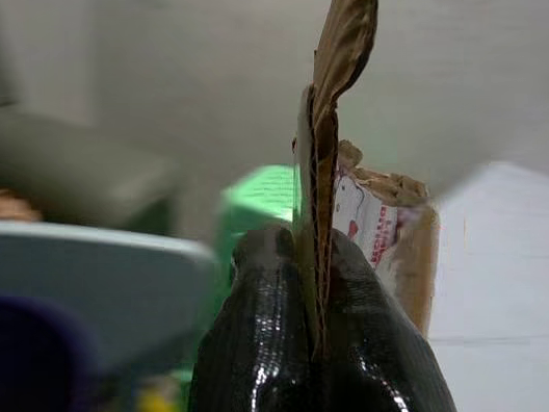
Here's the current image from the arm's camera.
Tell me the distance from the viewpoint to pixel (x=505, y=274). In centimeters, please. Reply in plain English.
Pixel (x=505, y=274) lies at roughly 35.5 centimeters from the camera.
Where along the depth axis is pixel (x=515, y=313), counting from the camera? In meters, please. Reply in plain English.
The depth of pixel (x=515, y=313) is 0.298 meters.
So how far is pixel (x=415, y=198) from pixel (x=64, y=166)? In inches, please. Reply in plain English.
Pixel (x=64, y=166) lies at a distance from pixel (x=415, y=198) of about 34.0 inches.
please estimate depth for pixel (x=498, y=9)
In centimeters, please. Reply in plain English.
Pixel (x=498, y=9) is at a depth of 83.4 centimeters.
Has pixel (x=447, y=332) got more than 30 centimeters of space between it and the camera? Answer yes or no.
No
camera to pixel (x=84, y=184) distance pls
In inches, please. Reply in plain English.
The estimated depth of pixel (x=84, y=184) from the camera is 33.2 inches.
